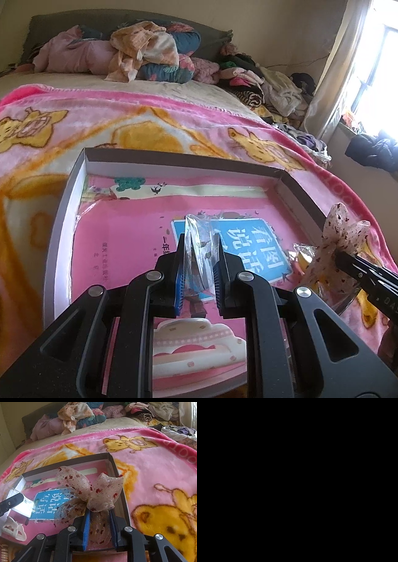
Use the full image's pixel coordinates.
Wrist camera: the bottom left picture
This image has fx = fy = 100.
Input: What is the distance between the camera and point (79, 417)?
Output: ~92.6 cm
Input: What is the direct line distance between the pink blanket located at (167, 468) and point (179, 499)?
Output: ~10.5 cm
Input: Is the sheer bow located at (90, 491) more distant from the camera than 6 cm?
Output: yep
